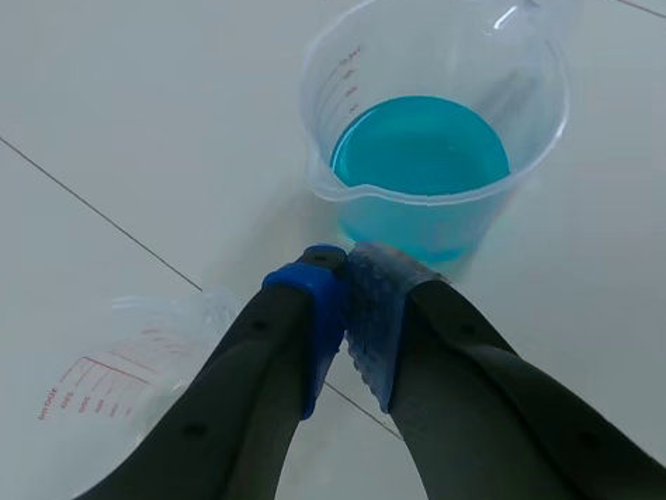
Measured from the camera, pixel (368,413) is 0.237 metres away.
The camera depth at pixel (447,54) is 0.236 metres.
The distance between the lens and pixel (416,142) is 0.264 metres.
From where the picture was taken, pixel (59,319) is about 0.266 metres away.
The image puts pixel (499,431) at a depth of 0.075 metres.
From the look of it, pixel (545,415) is 0.072 metres from the camera.
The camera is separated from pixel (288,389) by 0.095 metres.
